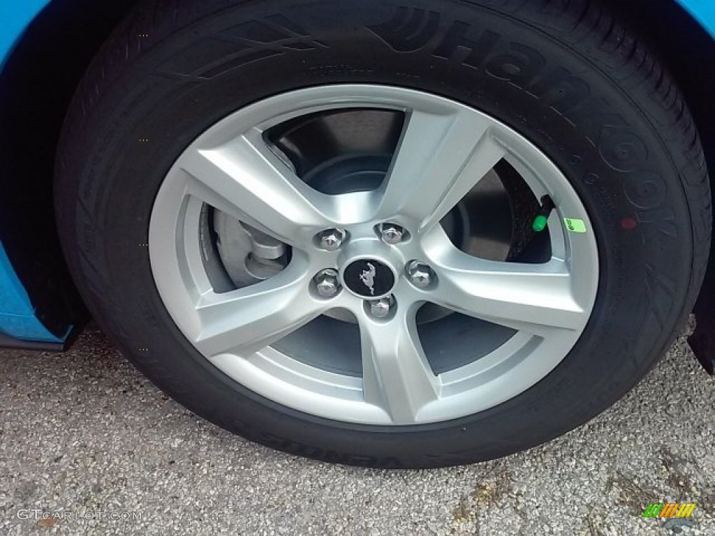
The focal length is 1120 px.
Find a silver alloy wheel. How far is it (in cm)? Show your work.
Location: (403, 203)
Endpoints: (149, 228), (593, 296)
Apparent span = sqrt((593 - 149)**2 + (296 - 228)**2) = 449 px
Physical span ~ 46.4 cm
Depth = focal length * physical span / apparent span = 1120 * 46.4 / 449 = 115.7 cm
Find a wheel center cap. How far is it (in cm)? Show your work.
Location: (369, 278)
Endpoints: (343, 273), (394, 283)
Apparent span = sqrt((394 - 343)**2 + (283 - 273)**2) = 52 px
Physical span ~ 5.5 cm
Depth = focal length * physical span / apparent span = 1120 * 5.5 / 52 = 118.5 cm
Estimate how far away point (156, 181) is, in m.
1.110
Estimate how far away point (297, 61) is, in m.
1.027
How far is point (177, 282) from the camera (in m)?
1.191
